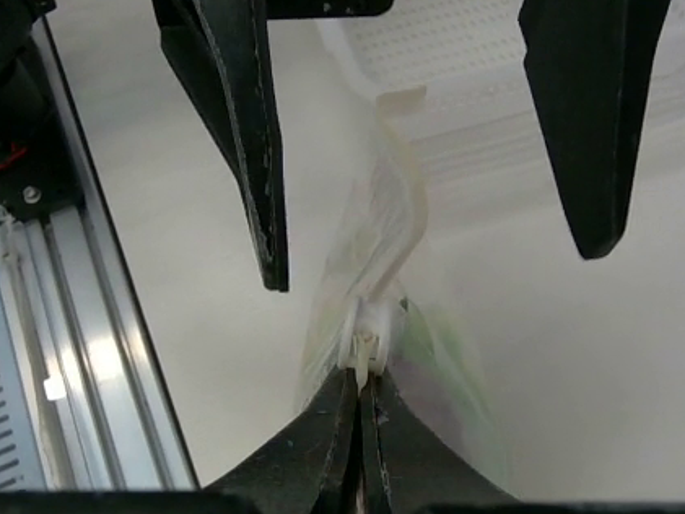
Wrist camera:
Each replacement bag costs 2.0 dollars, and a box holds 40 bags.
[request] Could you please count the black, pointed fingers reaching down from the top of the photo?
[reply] There are two black, pointed fingers reaching down from the top.
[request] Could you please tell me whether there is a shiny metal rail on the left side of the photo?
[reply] Yes, there is a shiny metal rail on the left side.
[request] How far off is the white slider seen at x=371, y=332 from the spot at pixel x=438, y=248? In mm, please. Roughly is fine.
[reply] Best guess: 400 mm.
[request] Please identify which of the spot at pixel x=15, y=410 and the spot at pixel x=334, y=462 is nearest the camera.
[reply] I'd say the spot at pixel x=334, y=462.
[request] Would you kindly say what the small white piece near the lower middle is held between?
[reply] The tips of the dark jaws
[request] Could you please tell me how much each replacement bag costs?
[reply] Each replacement bag costs 2.0 dollars.
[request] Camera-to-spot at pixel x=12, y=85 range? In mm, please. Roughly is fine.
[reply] 504 mm, roughly.
